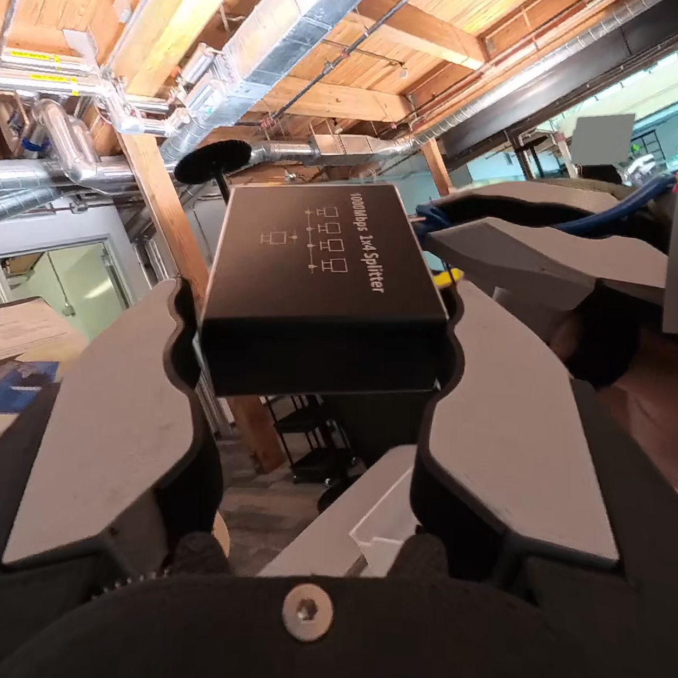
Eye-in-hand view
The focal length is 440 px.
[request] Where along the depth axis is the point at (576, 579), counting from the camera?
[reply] About 0.06 metres.
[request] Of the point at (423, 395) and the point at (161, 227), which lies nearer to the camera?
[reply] The point at (423, 395).
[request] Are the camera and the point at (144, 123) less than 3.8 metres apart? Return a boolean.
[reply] True
